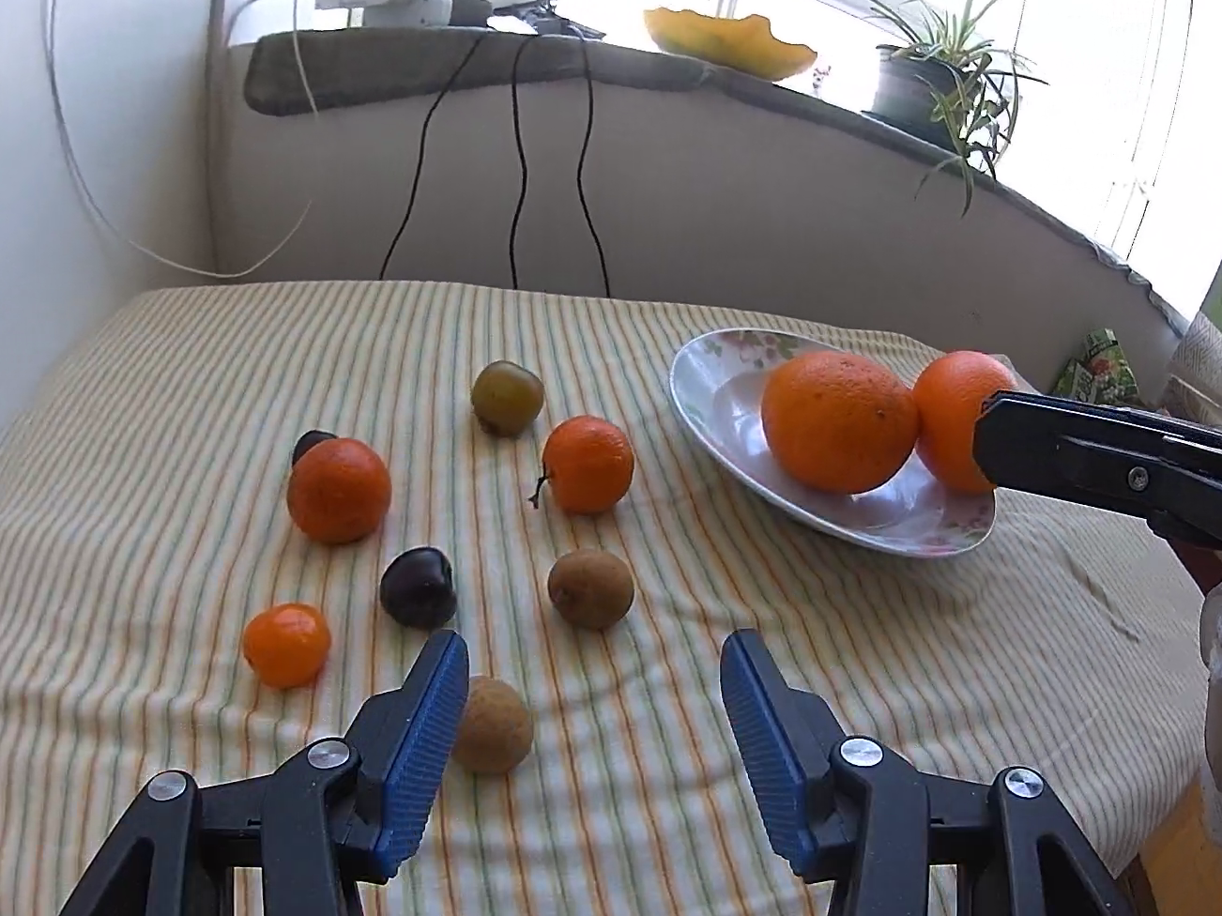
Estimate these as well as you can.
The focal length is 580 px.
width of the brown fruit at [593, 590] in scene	3 centimeters.
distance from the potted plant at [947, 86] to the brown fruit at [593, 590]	61 centimeters.
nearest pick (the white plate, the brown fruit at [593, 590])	The brown fruit.
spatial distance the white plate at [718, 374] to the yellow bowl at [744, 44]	38 centimeters.
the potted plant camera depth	39 centimeters.
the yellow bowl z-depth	40 centimeters.
